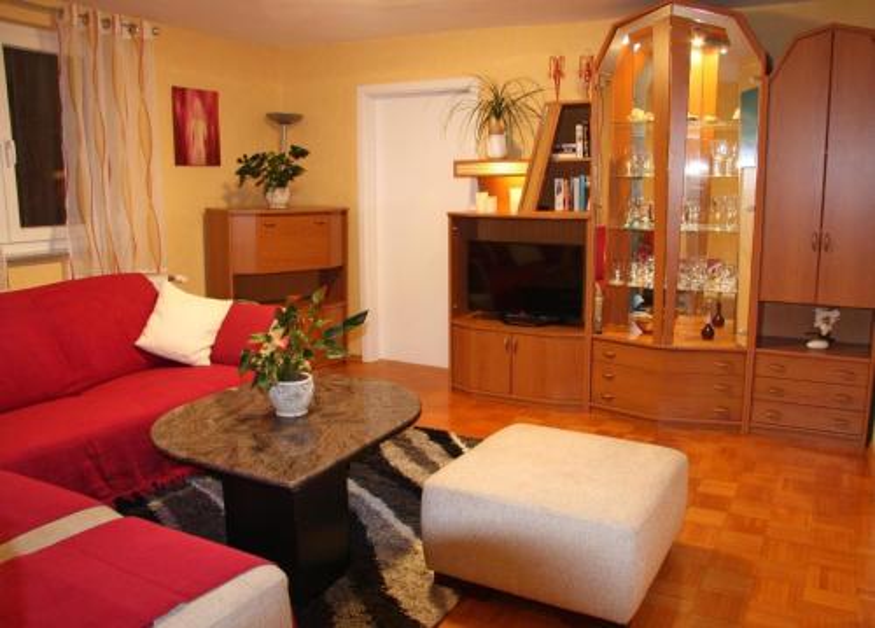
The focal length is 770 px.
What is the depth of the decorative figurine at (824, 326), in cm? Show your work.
Opposite edges: (828, 307), (817, 350)
Actual size ≈ 23.8 cm
Size in the image = √((828 - 817)² + (350 - 307)²) = 44 px
Distance = focal length · actual size / size in the image = 770 · 23.8 / 44 = 416.5 cm
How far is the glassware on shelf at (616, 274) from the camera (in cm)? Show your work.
Opposite edges: (617, 261), (617, 285)
Actual size ≈ 14.2 cm
Size in the image = 285 - 261 = 24 px
Distance = focal length · actual size / size in the image = 770 · 14.2 / 24 = 455.6 cm
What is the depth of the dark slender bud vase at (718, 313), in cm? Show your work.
Opposite edges: (714, 299), (719, 328)
Actual size ≈ 16.7 cm
Size in the image = √((719 - 714)² + (328 - 299)²) = 29 px
Distance = focal length · actual size / size in the image = 770 · 16.7 / 29 = 443.4 cm
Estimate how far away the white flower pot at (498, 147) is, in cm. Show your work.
Opposite edges: (496, 132), (496, 158)
Actual size ≈ 16.1 cm
Size in the image = 158 - 132 = 26 px
Distance = focal length · actual size / size in the image = 770 · 16.1 / 26 = 476.8 cm
